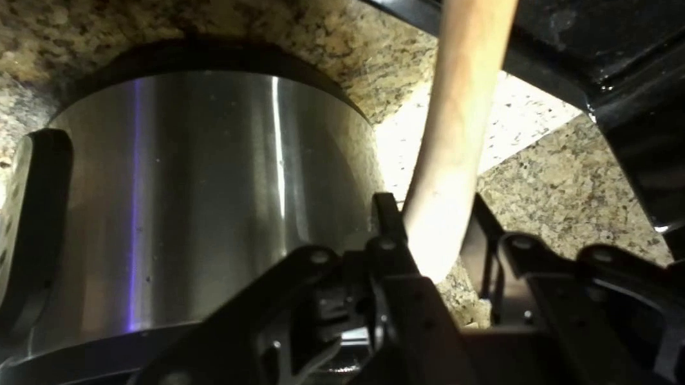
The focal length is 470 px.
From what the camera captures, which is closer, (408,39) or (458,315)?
(408,39)

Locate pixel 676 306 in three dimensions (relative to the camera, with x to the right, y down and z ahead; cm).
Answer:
(7.2, 2.4, 10.2)

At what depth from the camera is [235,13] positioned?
27.6cm

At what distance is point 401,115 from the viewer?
39.5cm

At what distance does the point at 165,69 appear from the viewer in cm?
25.7

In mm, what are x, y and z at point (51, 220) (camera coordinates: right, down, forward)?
(-140, 14, 228)

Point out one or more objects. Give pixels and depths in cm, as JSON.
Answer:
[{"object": "wooden spatula", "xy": [469, 76], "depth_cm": 14.2}, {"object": "steel cooker", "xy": [206, 205], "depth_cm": 22.3}]

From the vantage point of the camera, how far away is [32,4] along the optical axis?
25.0 cm

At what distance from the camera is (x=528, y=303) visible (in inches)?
4.08

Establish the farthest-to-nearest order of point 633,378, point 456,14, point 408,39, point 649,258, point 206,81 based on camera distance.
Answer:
point 649,258 → point 408,39 → point 206,81 → point 456,14 → point 633,378

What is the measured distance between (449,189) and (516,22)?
0.137m

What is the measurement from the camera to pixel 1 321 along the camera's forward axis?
21.0cm

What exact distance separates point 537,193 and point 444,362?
419mm

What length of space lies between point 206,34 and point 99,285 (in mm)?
160

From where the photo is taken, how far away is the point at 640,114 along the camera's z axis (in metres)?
0.297

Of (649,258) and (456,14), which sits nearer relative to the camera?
(456,14)

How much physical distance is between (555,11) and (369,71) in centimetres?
13.5

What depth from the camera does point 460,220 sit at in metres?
0.155
